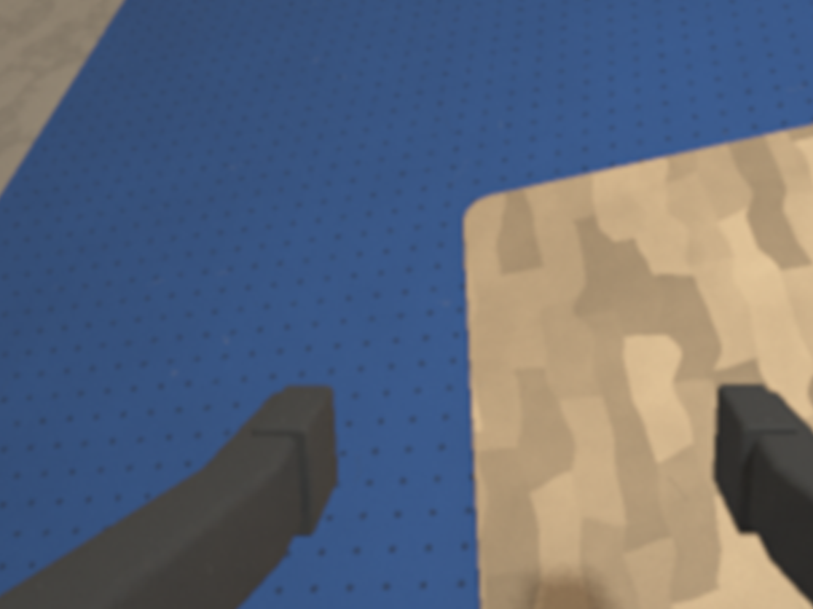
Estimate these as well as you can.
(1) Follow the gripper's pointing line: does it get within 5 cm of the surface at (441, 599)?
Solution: No
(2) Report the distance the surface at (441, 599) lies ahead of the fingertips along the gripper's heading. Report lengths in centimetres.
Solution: 5.4 cm more.
